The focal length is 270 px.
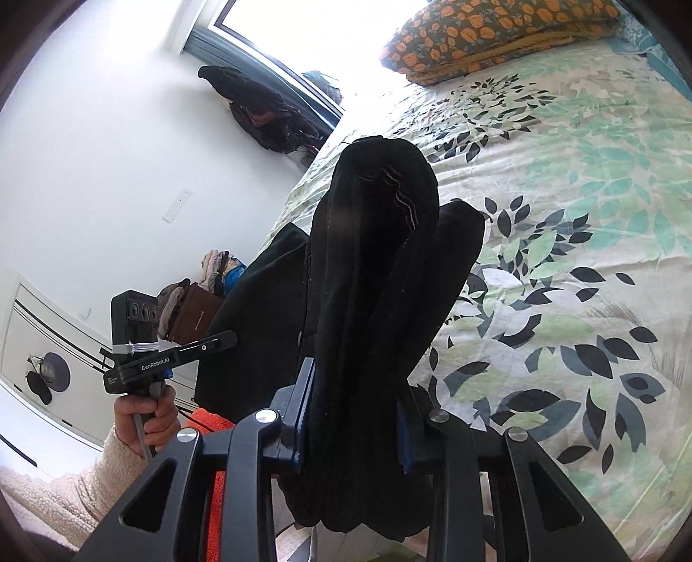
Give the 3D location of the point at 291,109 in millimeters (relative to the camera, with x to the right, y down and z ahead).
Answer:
(-560, -1788, 2026)

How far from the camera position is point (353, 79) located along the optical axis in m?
2.47

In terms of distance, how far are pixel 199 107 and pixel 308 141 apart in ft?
3.93

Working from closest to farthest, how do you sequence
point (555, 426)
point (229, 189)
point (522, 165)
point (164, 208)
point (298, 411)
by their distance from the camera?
point (298, 411) < point (555, 426) < point (522, 165) < point (164, 208) < point (229, 189)

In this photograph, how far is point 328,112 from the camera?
7.863 feet

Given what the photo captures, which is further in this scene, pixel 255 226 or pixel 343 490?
pixel 255 226

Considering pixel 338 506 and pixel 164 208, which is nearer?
pixel 338 506

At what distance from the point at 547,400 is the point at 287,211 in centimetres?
101.0

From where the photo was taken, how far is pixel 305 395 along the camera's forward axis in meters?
0.09

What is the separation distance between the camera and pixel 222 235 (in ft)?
6.59

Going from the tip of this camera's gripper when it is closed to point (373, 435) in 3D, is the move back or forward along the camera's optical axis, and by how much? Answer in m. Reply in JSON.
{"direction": "back", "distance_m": 0.037}

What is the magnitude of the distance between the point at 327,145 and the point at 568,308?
128.1 centimetres

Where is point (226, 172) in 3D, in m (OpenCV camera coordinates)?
(-1.113, -1.123, 2.029)

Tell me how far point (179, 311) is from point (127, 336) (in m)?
1.55

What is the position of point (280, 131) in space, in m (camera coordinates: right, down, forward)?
(-0.660, -1.579, 2.124)

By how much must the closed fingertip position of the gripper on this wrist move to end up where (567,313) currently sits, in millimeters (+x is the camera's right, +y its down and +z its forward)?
(200, -22, 56)

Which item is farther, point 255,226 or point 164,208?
point 255,226

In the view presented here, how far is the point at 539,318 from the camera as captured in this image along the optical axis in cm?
20.4

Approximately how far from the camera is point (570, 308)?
0.607 ft

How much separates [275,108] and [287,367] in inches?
99.19

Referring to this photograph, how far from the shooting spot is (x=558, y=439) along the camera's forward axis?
0.458 feet

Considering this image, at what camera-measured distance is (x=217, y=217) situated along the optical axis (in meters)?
1.98

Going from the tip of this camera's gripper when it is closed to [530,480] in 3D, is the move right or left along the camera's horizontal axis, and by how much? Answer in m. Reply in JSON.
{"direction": "right", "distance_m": 0.049}

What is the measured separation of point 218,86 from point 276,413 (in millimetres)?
2813

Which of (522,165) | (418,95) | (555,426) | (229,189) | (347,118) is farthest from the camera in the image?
(229,189)

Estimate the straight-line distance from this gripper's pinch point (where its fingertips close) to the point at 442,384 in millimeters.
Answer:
151

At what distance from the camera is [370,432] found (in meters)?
0.09
